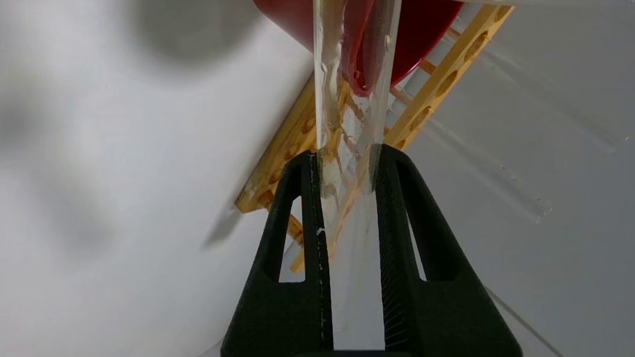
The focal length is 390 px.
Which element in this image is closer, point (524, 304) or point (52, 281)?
point (52, 281)

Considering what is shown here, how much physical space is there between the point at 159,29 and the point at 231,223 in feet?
0.776

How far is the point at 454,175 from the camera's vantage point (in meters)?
0.471

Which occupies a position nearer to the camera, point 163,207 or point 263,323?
point 263,323

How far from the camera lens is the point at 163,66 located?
0.196 m

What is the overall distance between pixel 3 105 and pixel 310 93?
0.655 feet

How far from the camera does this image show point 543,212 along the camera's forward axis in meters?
0.428

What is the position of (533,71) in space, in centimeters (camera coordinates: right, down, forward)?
(23.3, -11.5, 42.0)

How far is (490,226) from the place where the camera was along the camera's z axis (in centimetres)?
45.7

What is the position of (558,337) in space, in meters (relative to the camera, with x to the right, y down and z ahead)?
(0.269, 0.178, 0.434)

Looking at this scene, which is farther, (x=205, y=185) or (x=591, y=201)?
(x=591, y=201)

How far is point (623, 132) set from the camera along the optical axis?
0.387 metres

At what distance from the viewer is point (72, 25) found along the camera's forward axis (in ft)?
0.491

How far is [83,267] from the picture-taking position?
0.258 m

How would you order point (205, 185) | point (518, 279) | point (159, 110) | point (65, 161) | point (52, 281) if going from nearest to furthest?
point (65, 161) → point (159, 110) → point (52, 281) → point (205, 185) → point (518, 279)

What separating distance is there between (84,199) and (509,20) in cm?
44.1

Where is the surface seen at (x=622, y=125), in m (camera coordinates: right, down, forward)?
(0.303, -0.053, 0.387)

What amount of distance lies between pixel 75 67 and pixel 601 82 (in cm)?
45.3

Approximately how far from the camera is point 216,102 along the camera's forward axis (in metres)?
0.245

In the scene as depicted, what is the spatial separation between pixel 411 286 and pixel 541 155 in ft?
1.336

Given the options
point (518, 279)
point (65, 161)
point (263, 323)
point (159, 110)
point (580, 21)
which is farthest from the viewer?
point (518, 279)

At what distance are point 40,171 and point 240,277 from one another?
37.6 cm

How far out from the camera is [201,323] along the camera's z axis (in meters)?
0.546
